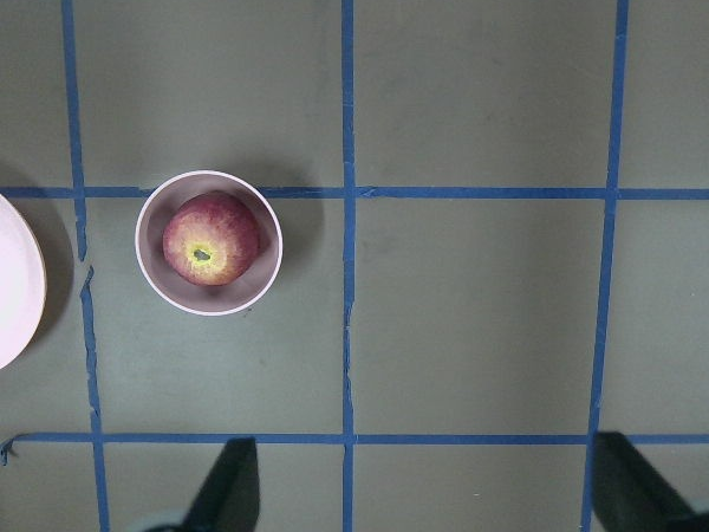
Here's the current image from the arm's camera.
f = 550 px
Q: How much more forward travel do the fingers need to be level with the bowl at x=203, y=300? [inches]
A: 12.3in
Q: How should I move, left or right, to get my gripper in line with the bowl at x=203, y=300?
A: left
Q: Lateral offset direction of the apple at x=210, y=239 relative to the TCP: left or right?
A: left
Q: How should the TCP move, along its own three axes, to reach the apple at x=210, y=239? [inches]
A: 6.0in to the left, then 1.4in up, then 11.3in forward
